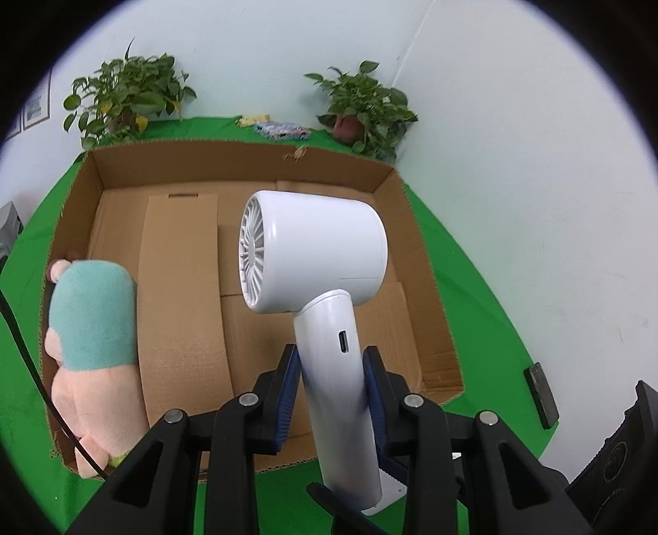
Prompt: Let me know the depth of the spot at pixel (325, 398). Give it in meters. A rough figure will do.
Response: Its depth is about 0.10 m.

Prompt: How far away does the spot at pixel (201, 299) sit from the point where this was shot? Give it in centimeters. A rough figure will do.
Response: Roughly 20 cm from the viewpoint.

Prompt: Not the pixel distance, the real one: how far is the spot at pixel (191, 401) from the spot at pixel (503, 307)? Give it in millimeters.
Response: roughly 697 mm

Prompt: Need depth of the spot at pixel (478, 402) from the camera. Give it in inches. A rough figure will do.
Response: Somewhere near 15 in.

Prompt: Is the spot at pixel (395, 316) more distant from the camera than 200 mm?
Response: Yes.

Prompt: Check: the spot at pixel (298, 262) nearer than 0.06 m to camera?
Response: No.

